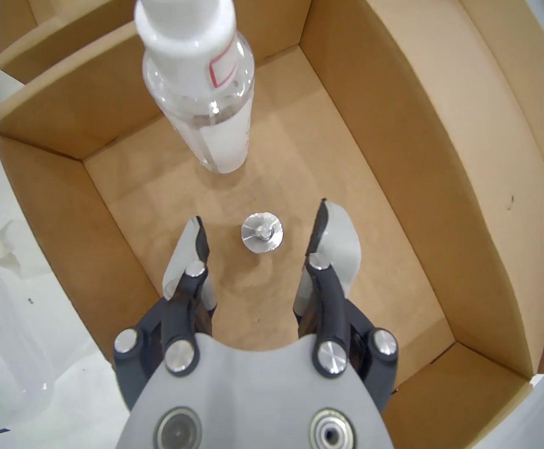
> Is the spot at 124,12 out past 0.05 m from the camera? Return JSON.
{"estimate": true}
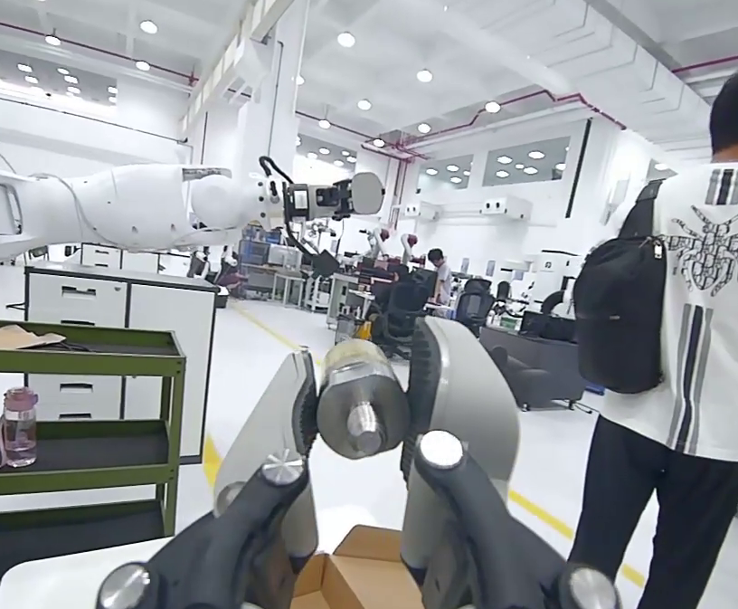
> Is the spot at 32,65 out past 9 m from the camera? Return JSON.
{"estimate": false}
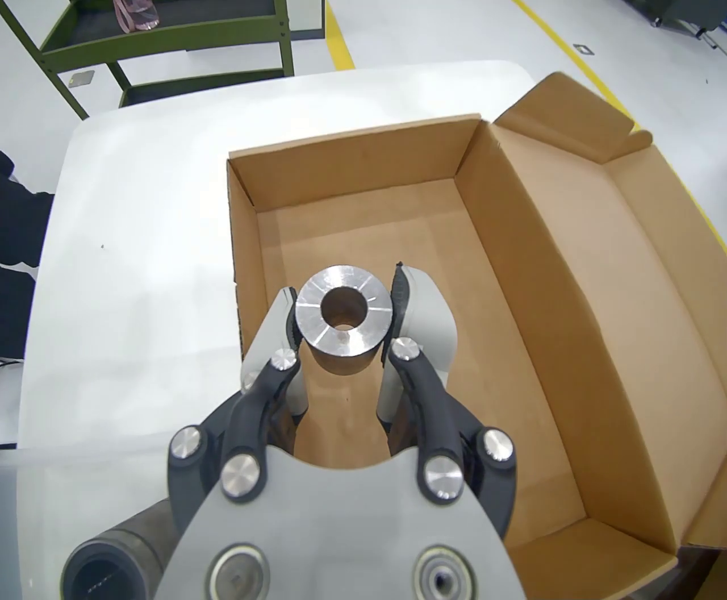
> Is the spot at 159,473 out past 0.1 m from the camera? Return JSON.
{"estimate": true}
